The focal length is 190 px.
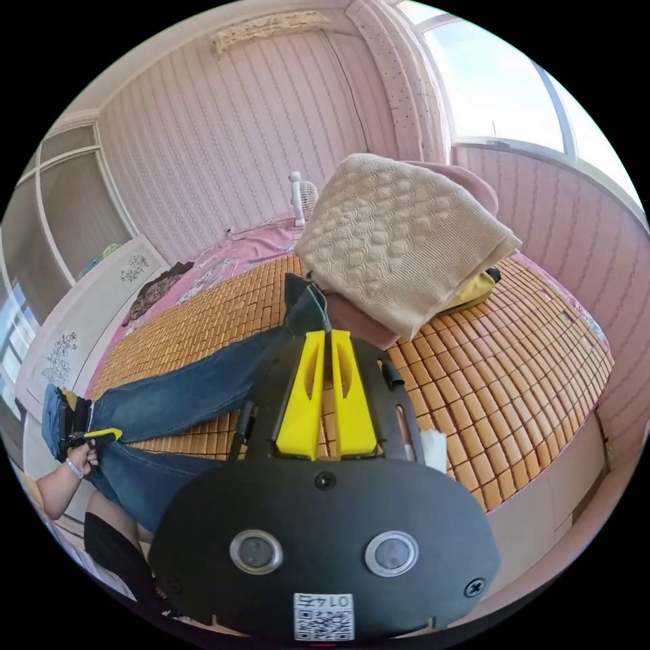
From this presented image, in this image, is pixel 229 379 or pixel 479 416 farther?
pixel 229 379

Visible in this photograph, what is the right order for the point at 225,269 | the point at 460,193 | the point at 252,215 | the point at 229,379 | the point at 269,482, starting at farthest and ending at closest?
the point at 252,215 → the point at 225,269 → the point at 229,379 → the point at 460,193 → the point at 269,482

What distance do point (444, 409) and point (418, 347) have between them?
0.377 ft

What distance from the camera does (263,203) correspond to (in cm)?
151.7

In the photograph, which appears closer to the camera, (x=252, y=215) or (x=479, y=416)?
(x=479, y=416)

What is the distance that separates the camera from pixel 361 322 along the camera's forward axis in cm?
25.8

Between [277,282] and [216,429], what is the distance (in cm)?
46.8

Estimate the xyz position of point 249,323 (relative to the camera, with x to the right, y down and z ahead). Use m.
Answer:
(-0.209, -0.024, 0.482)

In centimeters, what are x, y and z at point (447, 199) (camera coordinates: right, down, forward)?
(14.8, -16.3, 17.0)

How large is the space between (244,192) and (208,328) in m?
1.604

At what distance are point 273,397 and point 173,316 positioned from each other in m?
0.950

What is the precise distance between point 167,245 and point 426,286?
2466 millimetres

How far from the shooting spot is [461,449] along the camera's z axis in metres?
0.181

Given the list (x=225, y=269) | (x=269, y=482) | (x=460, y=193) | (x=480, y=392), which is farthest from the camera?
(x=225, y=269)

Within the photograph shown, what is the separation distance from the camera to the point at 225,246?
4.237ft

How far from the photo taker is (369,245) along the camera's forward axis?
23.9 cm

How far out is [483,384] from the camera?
0.224 m

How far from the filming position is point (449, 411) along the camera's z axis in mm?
221

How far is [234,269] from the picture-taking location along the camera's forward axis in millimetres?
820

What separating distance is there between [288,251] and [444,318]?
0.676 metres

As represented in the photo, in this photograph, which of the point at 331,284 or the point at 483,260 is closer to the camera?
the point at 483,260

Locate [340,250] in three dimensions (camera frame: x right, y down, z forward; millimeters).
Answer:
(19, -119, 262)

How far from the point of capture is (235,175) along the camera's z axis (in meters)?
1.259
